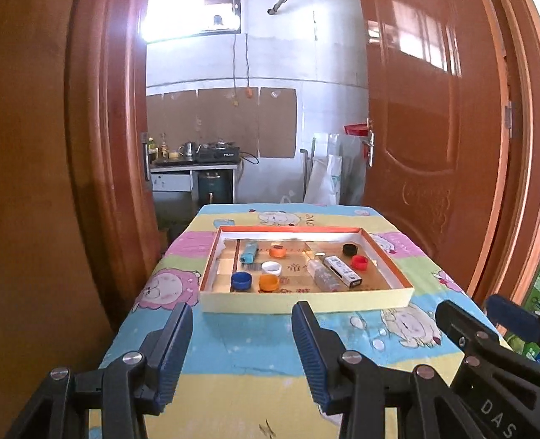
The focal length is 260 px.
camera range to point [193, 262] = 42.9 cm
camera range to point [126, 325] = 26.6 cm
camera range to point [348, 39] = 200.8 cm
camera range to point [440, 159] = 71.0 cm
camera range to point [204, 136] = 224.2 cm
camera range to point [243, 399] = 19.2 cm
depth at point [217, 181] = 196.5 cm
3D dist point [348, 39] to point [193, 262] = 261.9 cm
